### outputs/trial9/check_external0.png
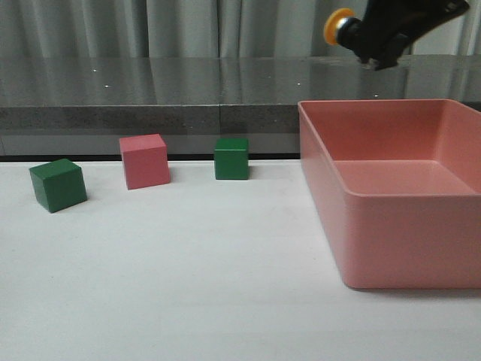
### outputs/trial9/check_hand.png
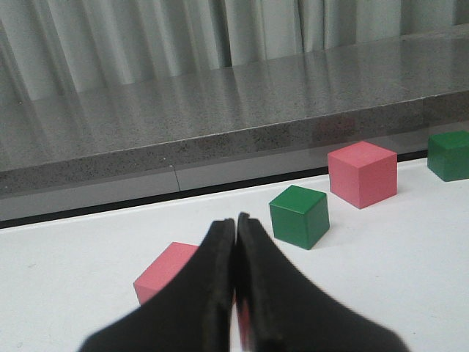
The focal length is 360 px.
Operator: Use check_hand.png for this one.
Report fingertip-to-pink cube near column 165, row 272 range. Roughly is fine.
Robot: Distance is 22 centimeters.
